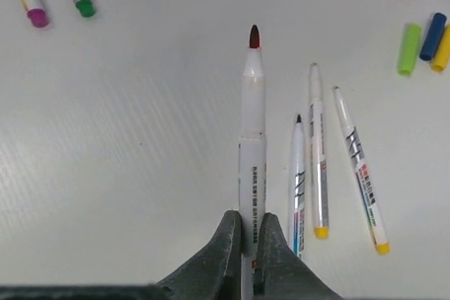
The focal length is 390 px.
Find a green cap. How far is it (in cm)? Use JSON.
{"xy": [412, 40], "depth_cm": 31.4}
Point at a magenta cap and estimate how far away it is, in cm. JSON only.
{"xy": [38, 17], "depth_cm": 23.8}
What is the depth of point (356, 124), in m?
0.299
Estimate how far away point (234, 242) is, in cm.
11.1
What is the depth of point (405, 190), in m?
0.305
